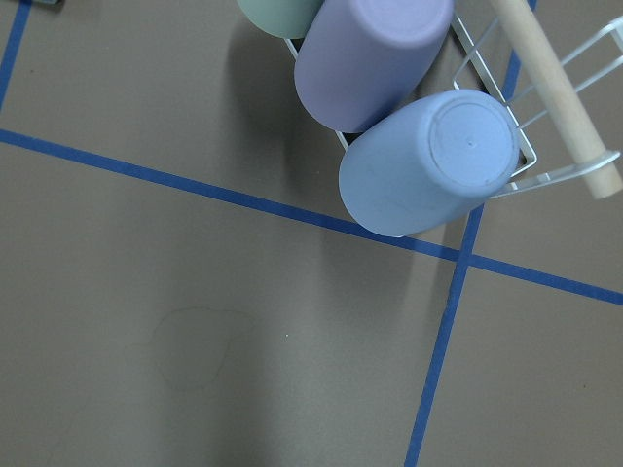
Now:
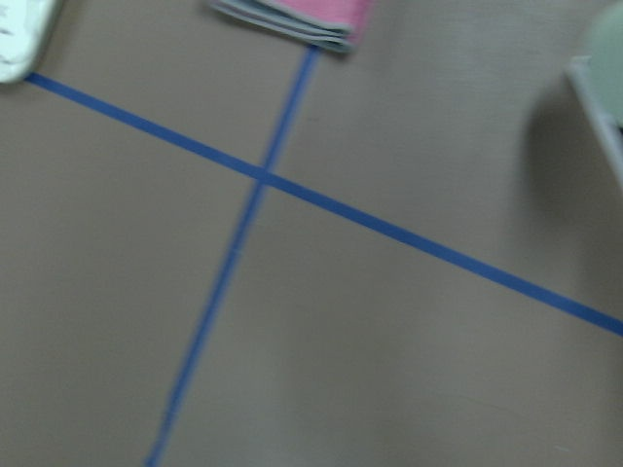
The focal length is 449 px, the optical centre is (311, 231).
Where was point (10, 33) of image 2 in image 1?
out of view
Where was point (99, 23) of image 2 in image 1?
out of view
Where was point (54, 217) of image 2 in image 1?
out of view
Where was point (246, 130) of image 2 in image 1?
out of view
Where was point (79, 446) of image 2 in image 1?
out of view
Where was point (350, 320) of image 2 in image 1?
[71, 257]
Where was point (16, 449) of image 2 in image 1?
out of view
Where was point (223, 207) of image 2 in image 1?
out of view
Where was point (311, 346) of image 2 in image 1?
[38, 289]
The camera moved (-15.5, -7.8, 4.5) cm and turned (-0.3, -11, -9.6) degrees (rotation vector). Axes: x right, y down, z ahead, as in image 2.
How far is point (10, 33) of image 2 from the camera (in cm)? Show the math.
Match in image 1: out of view, so can't triangulate
Depth by eye ≈ 38.9 cm
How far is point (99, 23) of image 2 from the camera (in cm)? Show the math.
Match in image 1: out of view, so can't triangulate
Depth by eye ≈ 38.1 cm
